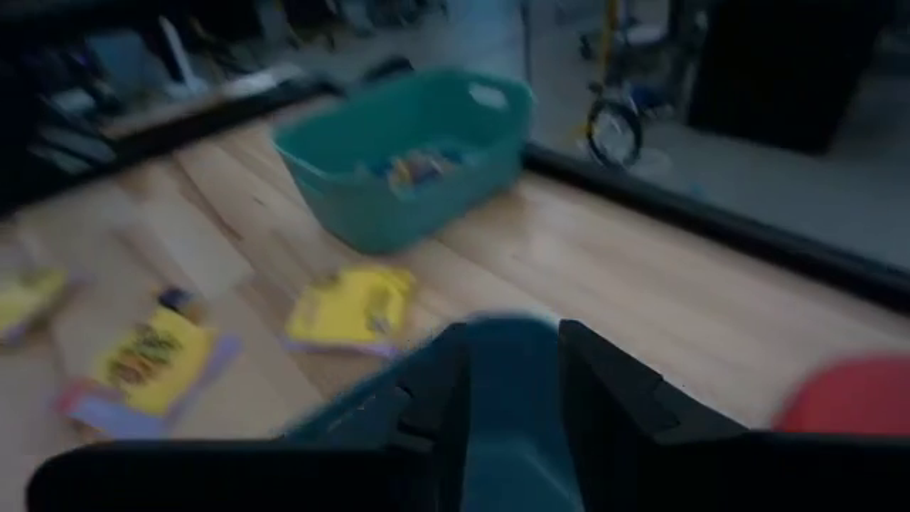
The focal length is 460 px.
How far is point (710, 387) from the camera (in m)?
0.251
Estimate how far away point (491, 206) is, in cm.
40.9
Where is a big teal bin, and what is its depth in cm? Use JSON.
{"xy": [444, 107], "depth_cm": 47.9}
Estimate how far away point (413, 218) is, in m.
0.356
